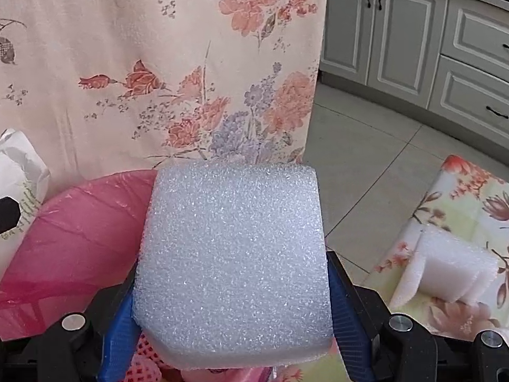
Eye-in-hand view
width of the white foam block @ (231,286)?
Around 5.7 cm, I'd say.
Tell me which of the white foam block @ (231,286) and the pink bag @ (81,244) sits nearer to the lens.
The white foam block, I think.
